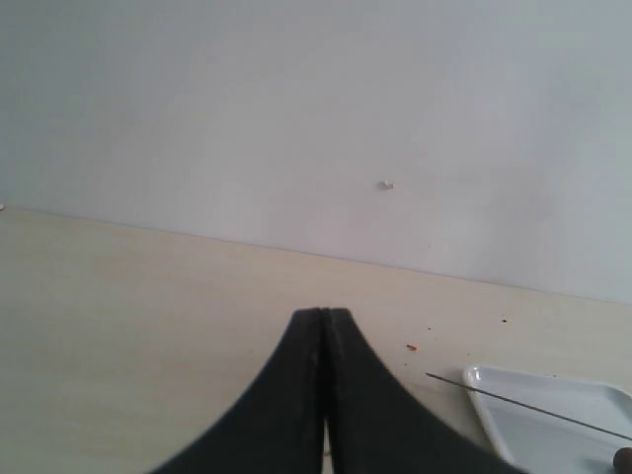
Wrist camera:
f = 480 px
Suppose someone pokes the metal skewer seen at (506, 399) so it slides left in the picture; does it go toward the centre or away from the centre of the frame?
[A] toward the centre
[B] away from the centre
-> A
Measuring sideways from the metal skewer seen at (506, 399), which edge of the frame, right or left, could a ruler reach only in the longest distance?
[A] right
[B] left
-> B
